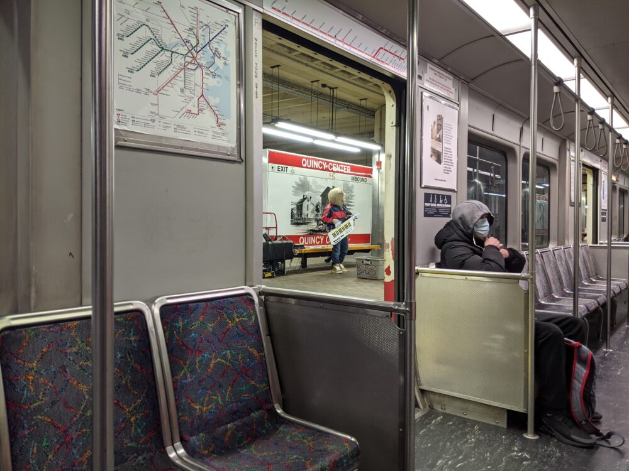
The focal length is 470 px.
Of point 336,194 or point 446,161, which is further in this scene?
point 336,194

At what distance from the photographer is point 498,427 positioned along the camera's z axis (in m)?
2.96

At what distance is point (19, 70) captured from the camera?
4.91 ft

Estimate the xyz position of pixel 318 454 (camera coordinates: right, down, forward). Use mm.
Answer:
(14, 749, 1603)

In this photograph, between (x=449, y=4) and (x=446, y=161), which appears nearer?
(x=449, y=4)

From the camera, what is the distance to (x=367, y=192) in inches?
464

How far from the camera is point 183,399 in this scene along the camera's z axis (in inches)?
66.4

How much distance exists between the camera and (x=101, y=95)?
0.79 m

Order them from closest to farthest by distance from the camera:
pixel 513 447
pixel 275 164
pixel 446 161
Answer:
pixel 513 447
pixel 446 161
pixel 275 164

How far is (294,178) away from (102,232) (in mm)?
9184

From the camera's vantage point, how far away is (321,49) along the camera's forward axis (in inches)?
119

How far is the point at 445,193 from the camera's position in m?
4.25

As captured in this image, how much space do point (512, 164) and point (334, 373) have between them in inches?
193

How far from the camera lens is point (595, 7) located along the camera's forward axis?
10.6 feet

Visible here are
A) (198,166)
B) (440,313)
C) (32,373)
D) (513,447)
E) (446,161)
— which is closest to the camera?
(32,373)

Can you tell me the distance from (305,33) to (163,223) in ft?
4.95

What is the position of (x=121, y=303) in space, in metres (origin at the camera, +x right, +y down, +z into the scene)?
(-0.68, 0.24, 1.65)

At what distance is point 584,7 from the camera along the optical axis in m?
3.24

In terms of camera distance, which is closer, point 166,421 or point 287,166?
point 166,421

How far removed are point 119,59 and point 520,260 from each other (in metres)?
3.15

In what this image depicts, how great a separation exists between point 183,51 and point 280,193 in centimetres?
764

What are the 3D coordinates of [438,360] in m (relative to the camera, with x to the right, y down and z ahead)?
(0.86, 0.87, 3.27)

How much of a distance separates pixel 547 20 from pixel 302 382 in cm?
311
